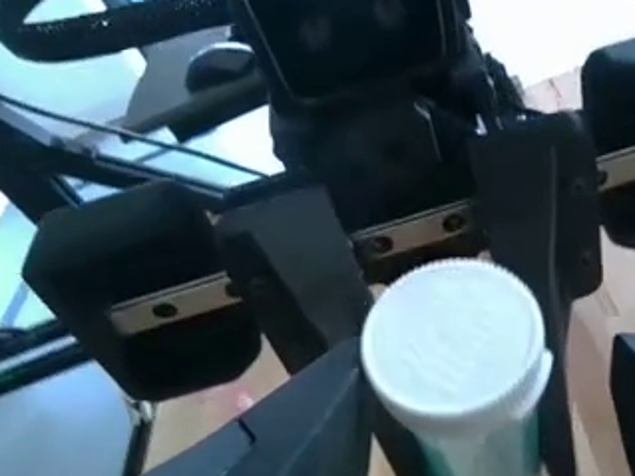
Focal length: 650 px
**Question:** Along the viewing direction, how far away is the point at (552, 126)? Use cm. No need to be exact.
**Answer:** 15 cm

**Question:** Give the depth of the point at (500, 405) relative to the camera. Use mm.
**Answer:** 83 mm

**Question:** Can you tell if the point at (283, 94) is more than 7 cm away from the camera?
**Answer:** yes

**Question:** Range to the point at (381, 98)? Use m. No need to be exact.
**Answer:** 0.16 m

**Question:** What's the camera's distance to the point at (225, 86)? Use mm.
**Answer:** 939 mm

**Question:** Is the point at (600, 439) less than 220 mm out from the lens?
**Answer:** no

